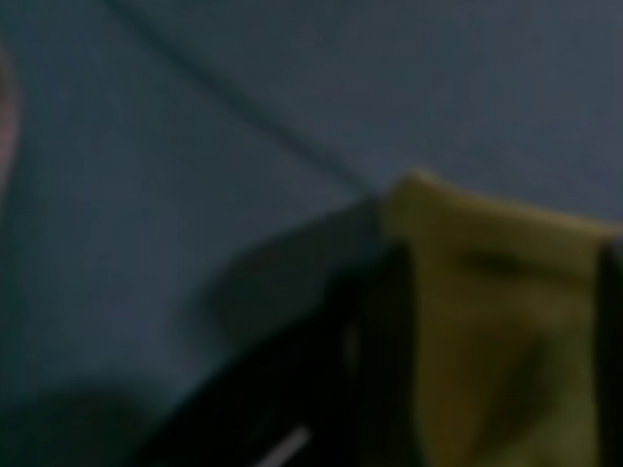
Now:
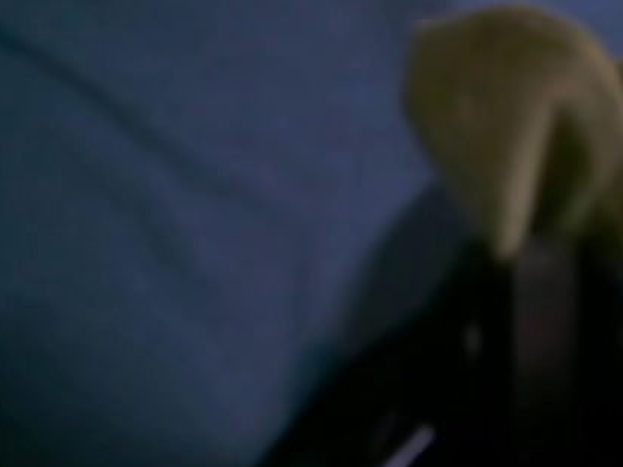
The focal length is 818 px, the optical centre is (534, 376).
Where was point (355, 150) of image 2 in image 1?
out of view
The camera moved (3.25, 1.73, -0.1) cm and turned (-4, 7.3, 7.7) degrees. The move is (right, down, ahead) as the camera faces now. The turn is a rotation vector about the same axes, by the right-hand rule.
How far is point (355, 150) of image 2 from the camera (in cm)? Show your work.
Match in image 1: out of view, so can't triangulate
Estimated depth ≈ 15.2 cm
